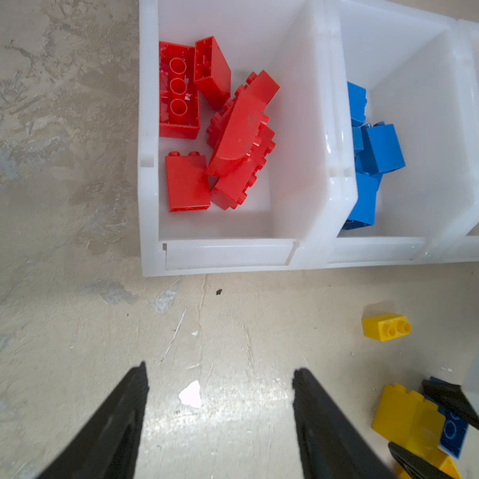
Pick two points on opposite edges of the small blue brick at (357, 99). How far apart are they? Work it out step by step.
Real size: about 3.4 cm
Edge pixels: (356, 85), (360, 126)
Apparent size = sqrt((360 - 356)^2 + (126 - 85)^2) = 41 px
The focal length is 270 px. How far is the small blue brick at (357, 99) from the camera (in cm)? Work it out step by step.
Distance = focal length * real size / apparent size = 270 * 3.4 / 41 = 22.4 cm
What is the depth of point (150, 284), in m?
0.205
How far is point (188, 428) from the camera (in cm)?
19.8
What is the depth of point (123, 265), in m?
0.203
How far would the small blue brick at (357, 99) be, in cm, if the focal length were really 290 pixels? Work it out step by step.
Distance = focal length * real size / apparent size = 290 * 3.4 / 41 = 24.0 cm
